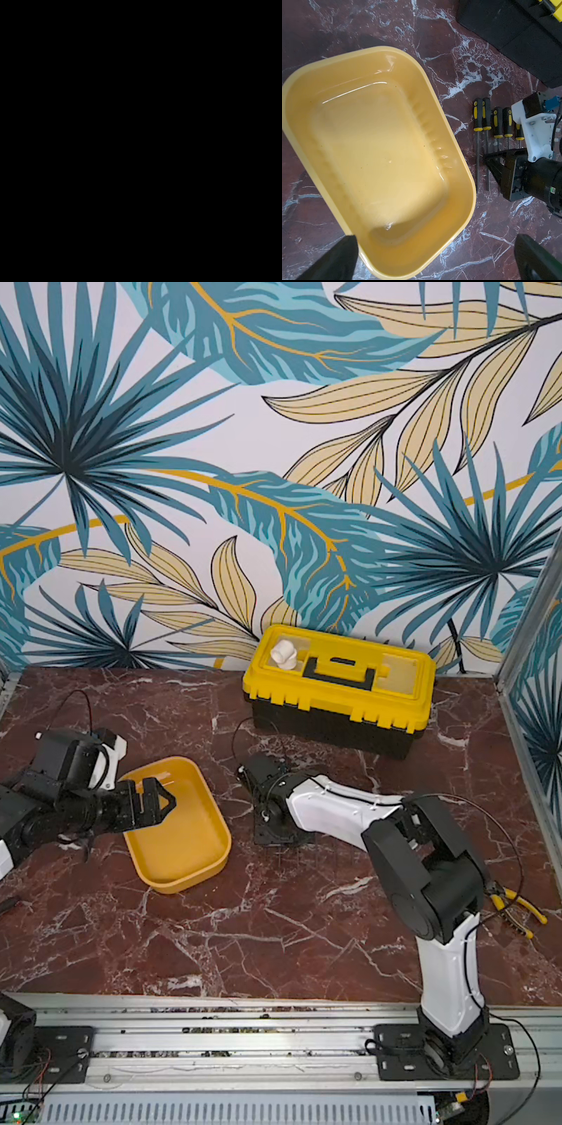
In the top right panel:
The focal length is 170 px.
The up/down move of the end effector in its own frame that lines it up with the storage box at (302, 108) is 3.9 centimetres up.
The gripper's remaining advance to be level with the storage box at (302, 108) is 12.9 centimetres.
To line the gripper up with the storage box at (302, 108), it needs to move 15.5 centimetres left.
